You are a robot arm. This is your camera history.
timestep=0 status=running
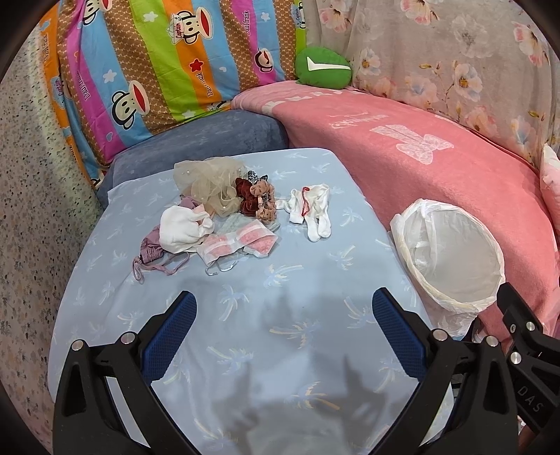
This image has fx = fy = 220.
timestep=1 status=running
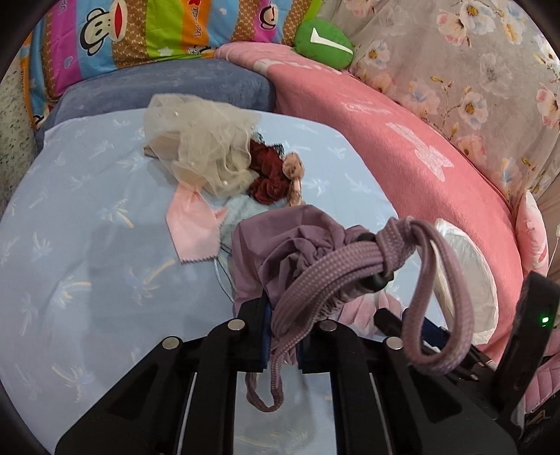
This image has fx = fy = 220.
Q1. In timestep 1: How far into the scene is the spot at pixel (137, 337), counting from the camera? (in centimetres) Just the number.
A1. 12.4

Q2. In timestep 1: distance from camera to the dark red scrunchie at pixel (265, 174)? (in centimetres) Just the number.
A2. 22.0

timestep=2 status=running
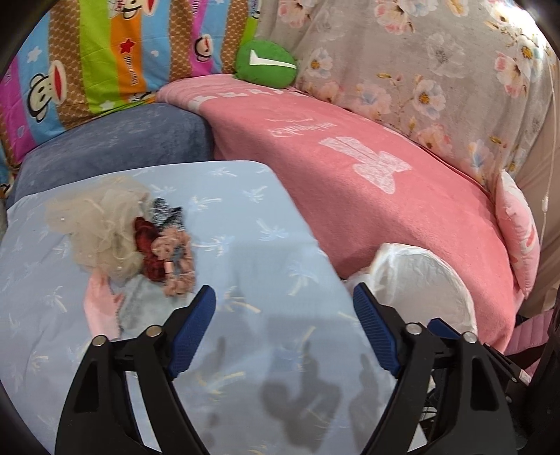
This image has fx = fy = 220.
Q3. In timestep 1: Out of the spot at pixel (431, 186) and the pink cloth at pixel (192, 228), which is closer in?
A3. pink cloth at pixel (192, 228)

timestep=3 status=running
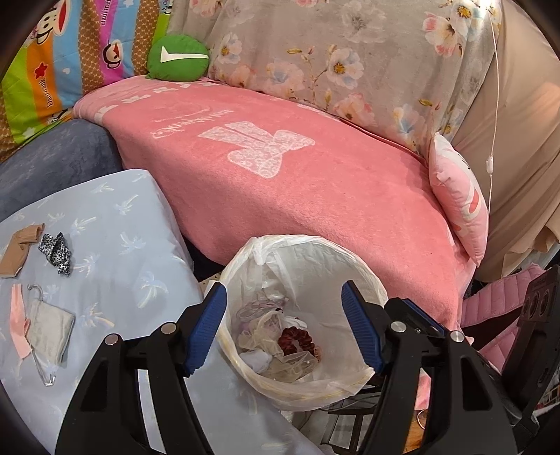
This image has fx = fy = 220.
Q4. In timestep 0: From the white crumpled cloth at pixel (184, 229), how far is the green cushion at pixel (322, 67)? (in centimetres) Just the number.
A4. 124.5

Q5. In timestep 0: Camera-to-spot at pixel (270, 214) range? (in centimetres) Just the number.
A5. 35.1

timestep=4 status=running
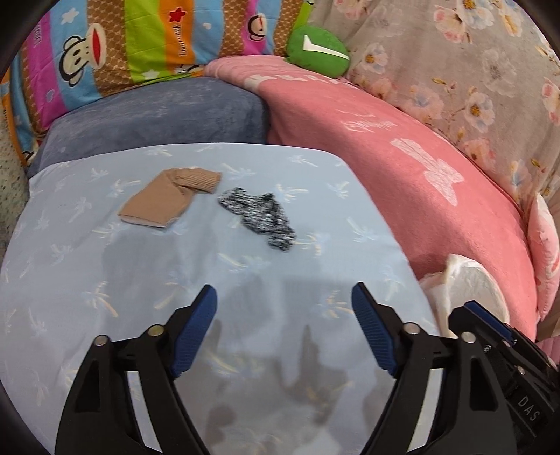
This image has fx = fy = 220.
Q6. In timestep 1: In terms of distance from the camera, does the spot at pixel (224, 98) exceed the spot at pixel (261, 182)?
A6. Yes.

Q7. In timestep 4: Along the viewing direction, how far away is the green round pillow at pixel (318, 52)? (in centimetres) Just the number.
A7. 81.5

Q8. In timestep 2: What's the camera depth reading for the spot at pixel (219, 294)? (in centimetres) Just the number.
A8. 22.7

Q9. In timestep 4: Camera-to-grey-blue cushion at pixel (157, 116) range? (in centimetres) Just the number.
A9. 41.7

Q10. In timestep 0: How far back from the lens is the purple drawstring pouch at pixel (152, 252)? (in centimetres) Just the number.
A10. 30.9

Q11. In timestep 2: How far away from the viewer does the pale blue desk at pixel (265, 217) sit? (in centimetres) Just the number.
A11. 33.2

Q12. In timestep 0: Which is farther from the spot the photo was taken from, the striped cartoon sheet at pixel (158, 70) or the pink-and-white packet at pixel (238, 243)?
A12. striped cartoon sheet

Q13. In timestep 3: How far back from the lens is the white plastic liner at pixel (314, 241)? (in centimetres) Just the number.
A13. 34.1

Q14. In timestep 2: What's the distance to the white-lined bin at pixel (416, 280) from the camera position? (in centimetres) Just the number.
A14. 37.1

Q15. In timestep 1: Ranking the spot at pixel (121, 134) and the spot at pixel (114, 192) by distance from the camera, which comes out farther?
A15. spot at pixel (121, 134)

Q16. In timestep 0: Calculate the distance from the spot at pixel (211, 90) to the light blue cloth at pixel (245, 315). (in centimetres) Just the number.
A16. 106.2

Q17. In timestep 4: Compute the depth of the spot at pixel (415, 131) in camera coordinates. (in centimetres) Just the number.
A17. 60.9

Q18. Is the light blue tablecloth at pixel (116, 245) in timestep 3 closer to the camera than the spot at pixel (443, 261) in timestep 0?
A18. Yes.

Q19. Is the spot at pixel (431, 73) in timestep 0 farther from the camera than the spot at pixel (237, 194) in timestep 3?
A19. Yes.

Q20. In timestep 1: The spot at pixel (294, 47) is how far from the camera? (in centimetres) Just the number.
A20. 88.3

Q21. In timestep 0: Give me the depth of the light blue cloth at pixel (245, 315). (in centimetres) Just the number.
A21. 25.4

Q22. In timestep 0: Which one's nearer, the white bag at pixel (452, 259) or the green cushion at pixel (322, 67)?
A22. white bag

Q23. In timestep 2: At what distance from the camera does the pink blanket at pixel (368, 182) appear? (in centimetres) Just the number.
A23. 40.4

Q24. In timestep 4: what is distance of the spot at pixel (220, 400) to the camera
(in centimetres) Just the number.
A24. 12.9

